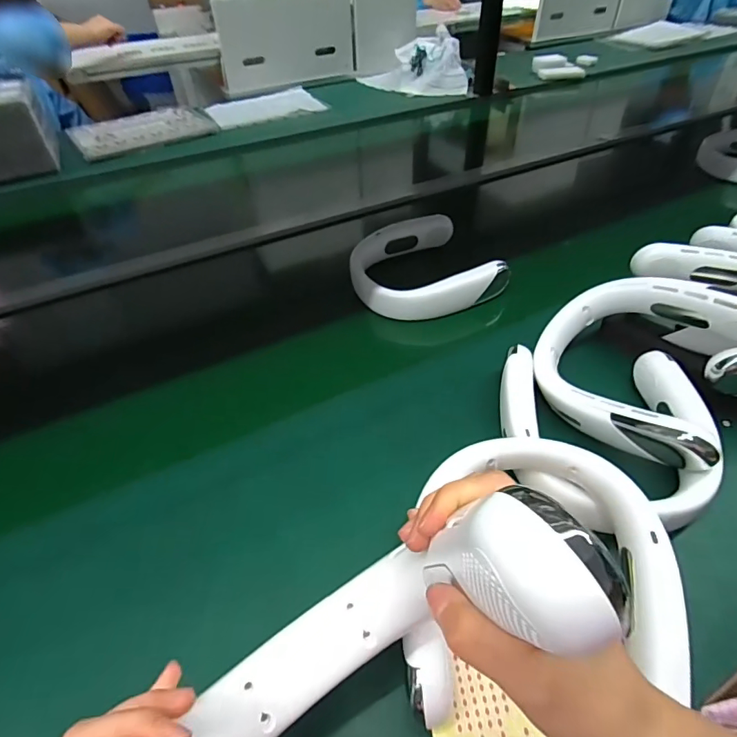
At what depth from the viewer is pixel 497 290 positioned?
0.675 meters

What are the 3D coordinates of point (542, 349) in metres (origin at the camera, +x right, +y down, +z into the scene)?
(0.195, -0.021, 0.528)

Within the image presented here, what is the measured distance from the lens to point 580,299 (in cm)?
54.0

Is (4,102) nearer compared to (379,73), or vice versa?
(4,102)

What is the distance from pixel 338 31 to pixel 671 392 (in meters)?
1.524

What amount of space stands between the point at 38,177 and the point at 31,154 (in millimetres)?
44

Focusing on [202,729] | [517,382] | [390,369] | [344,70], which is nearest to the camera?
[202,729]

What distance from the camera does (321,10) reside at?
56.23 inches

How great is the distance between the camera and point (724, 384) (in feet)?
1.551

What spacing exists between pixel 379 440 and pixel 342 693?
23.2 centimetres

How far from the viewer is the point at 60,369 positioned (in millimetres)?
1634

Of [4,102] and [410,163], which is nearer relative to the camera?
[4,102]

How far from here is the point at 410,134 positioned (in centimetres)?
170.5

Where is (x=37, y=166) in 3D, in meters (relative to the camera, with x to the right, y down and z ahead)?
(-0.725, -0.443, 1.052)

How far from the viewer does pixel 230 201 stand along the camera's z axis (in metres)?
1.505

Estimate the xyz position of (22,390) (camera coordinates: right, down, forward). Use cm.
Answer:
(-115.4, 7.3, 159.4)

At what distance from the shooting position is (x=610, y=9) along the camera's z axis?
1.882 metres

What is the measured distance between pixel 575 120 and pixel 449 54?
91.4cm

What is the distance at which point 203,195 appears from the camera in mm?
1432

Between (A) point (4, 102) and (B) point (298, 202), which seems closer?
(A) point (4, 102)

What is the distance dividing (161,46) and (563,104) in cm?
156.3

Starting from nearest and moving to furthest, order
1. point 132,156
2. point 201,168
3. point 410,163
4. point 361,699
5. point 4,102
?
point 361,699, point 4,102, point 132,156, point 201,168, point 410,163

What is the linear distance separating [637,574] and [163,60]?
1789 millimetres
